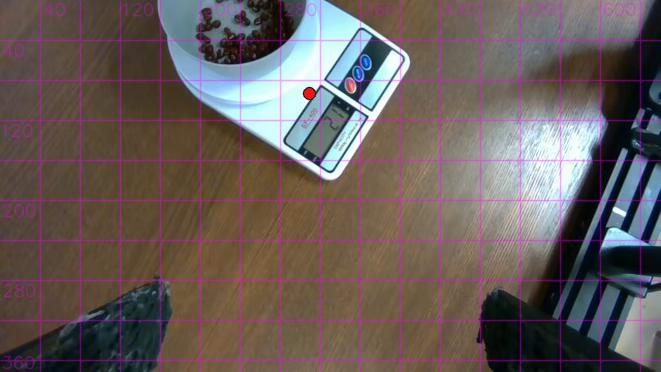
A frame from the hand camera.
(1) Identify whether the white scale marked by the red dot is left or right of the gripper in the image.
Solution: Left
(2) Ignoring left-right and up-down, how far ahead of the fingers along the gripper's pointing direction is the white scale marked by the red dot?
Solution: 258 millimetres
